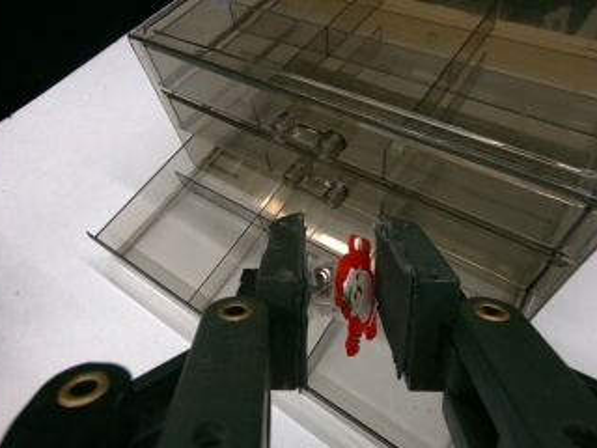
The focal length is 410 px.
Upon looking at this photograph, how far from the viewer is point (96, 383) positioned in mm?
61

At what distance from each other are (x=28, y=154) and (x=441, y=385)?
1.206 ft

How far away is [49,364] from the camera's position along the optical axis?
0.752 feet

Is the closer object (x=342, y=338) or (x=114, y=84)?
(x=342, y=338)

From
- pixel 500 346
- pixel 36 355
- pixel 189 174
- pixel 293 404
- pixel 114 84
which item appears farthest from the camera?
pixel 114 84

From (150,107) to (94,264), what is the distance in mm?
150

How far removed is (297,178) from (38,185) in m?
0.223

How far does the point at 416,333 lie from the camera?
7.5 centimetres

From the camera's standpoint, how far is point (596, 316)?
200mm

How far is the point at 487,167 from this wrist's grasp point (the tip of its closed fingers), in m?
0.064

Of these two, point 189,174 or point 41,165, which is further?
point 41,165

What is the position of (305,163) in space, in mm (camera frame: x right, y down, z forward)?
(4, -31, 204)

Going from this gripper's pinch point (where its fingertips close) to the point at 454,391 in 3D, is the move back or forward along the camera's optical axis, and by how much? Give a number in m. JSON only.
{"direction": "back", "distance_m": 0.041}

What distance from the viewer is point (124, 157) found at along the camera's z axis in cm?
31.6

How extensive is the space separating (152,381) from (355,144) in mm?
130

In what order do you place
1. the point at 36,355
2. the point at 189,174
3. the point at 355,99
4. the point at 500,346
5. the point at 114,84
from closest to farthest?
the point at 500,346, the point at 355,99, the point at 36,355, the point at 189,174, the point at 114,84

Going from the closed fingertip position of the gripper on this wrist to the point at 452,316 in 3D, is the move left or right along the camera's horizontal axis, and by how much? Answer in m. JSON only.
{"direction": "right", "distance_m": 0.017}

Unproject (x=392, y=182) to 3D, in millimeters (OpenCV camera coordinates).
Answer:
(41, -18, 174)

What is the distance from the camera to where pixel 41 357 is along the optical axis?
0.232 m

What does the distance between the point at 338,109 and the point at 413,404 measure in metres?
0.140

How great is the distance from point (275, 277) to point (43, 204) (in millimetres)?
292

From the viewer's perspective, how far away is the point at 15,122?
0.360 meters

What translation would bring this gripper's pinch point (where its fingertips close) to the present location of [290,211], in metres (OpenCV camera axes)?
(-0.016, -0.014, 0.149)

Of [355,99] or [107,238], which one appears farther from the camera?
[107,238]

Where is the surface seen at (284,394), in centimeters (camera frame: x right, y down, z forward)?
(-0.7, 8.5, 20.2)

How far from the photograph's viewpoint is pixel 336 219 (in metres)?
0.253

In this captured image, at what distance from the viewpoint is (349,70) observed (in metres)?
0.243
